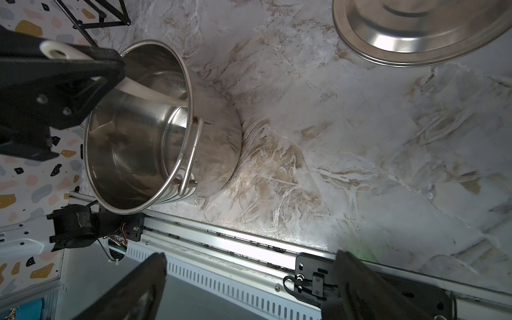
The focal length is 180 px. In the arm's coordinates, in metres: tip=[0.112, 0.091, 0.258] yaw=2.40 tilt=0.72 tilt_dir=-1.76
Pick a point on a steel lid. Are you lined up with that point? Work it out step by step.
Steel lid: pixel (397, 32)
Where the gripper would land, going straight down: (311, 208)
Error right in the image ≈ 0.140 m
Error up in the image ≈ 0.263 m
Image right, in the arm's axes = (cos(yaw), sin(yaw)) = (cos(2.40), sin(2.40)) = (-0.737, 0.675)
Image up, in the arm's axes = (-sin(yaw), cos(yaw)) = (-0.675, -0.737)
Move = error right · image right + error up · image up = 0.140 · (-0.737, 0.675) + 0.263 · (-0.675, -0.737) = (-0.281, -0.099) m
Target = tip + move = (0.112, 0.091) + (-0.281, -0.099) = (-0.169, -0.008) m
Length of the move = √((-0.281)² + (-0.099)²) = 0.298 m
Lined up (within 0.02 m)? 0.298 ≥ 0.02, so no
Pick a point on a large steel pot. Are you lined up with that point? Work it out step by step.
Large steel pot: pixel (162, 152)
Where the gripper would land, going straight down: (311, 208)
Error right in the image ≈ -0.351 m
Error up in the image ≈ 0.109 m
Image right, in the arm's axes = (cos(yaw), sin(yaw)) = (cos(2.40), sin(2.40)) = (-0.737, 0.675)
Image up, in the arm's axes = (-sin(yaw), cos(yaw)) = (-0.675, -0.737)
Move = error right · image right + error up · image up = -0.351 · (-0.737, 0.675) + 0.109 · (-0.675, -0.737) = (0.185, -0.317) m
Target = tip + move = (0.112, 0.091) + (0.185, -0.317) = (0.297, -0.226) m
Length of the move = √(0.185² + (-0.317)²) = 0.367 m
Lined up (within 0.02 m)? 0.367 ≥ 0.02, so no
